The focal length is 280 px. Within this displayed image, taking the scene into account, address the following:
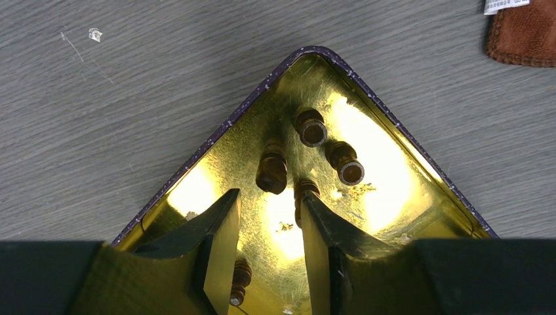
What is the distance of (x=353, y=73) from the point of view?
0.12 m

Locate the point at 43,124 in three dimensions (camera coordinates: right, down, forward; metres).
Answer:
(-0.152, -0.024, 0.184)

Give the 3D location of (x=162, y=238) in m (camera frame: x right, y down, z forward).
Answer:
(-0.033, 0.023, 0.084)

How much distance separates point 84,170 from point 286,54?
0.514ft

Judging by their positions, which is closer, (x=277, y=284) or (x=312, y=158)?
(x=312, y=158)

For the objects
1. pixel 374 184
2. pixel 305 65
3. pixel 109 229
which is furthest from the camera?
pixel 109 229

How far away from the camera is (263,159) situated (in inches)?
6.64

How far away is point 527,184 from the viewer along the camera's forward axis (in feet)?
0.59

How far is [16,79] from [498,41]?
0.928 ft

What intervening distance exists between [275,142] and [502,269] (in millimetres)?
148

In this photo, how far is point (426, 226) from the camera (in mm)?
190

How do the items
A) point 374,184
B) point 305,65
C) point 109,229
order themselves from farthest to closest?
point 109,229 → point 374,184 → point 305,65

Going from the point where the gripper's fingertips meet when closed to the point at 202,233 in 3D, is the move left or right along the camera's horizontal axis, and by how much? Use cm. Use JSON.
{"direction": "left", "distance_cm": 1.9}

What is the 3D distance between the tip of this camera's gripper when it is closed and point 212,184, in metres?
0.05

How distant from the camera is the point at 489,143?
0.17 m

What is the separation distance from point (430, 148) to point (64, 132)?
236 mm

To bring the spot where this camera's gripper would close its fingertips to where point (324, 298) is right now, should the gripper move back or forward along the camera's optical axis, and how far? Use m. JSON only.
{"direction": "back", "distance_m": 0.072}

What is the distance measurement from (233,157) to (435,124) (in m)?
0.13

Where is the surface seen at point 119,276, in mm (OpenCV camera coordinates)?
(-22, 16, 39)

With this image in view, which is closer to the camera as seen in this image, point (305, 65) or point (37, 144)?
point (305, 65)

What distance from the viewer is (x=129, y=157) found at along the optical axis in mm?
189

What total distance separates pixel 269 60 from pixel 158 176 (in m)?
0.11

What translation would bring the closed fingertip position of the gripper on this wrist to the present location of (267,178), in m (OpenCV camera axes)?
(-0.001, -0.009, -0.006)

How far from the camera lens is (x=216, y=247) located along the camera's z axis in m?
0.09

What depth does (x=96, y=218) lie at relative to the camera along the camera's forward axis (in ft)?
0.68

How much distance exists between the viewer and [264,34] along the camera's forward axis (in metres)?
0.16
